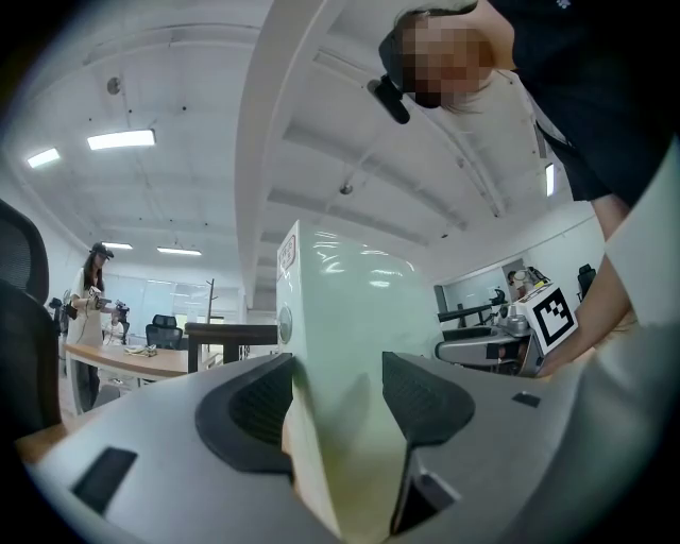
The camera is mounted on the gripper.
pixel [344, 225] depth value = 4.45 metres
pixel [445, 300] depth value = 6.11 metres
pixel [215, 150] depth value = 1.92 metres
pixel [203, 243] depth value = 4.09 metres
